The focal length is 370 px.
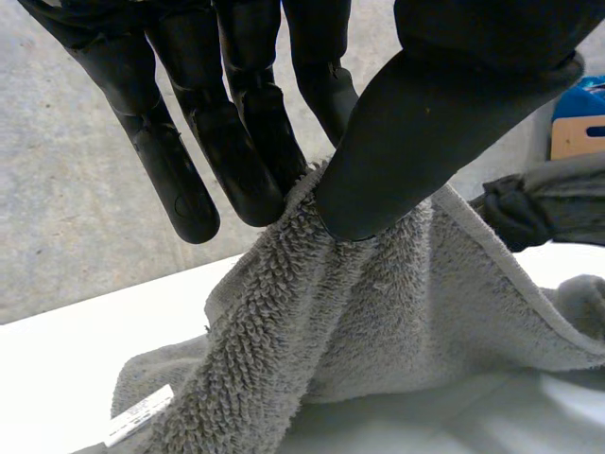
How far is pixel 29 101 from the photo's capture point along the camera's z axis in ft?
1.820

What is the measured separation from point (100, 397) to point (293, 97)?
61.5 cm

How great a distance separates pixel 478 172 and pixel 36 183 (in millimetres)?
1065

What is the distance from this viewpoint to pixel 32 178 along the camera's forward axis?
573 mm

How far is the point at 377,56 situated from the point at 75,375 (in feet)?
2.712

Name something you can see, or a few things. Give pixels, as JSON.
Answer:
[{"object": "small white label", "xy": [141, 416]}]

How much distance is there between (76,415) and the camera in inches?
13.86

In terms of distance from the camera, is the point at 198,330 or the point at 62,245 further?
the point at 62,245

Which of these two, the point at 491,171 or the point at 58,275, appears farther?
the point at 491,171

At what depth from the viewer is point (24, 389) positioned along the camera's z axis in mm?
410

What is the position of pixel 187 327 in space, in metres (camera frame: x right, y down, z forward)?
(-0.154, 0.130, 0.493)

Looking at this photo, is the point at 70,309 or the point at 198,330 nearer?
the point at 198,330

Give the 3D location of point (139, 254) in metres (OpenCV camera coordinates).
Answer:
(-0.297, 0.045, 0.671)

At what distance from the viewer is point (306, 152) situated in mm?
802

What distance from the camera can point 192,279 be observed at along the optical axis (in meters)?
0.664

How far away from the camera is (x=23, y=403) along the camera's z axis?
15.12 inches

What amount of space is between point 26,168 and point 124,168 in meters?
0.137

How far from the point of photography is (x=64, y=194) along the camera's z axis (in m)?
0.597
